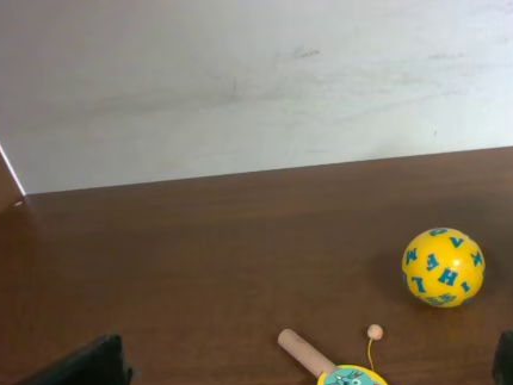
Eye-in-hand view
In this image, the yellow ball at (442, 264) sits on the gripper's right.
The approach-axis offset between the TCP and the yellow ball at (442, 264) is 0.181m.
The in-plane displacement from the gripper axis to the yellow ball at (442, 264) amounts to 0.098m to the right and 0.093m down.
